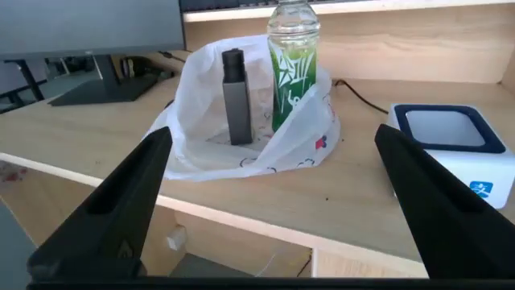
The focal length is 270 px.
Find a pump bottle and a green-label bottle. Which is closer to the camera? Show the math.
Pump bottle: pixel (234, 101), depth ≈ 39.4 cm
Green-label bottle: pixel (294, 68), depth ≈ 34.0 cm
Comparison: 34.0 < 39.4
Closer: green-label bottle
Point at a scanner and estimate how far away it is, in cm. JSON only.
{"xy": [447, 149], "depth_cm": 28.1}
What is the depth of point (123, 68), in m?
0.814
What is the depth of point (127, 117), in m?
0.596
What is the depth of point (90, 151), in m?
0.491
